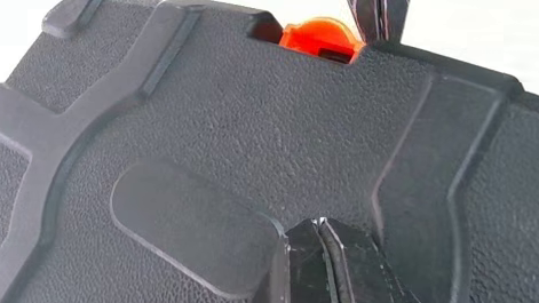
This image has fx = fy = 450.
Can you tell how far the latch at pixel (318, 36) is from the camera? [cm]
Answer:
13.0
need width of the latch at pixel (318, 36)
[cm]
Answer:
1.1
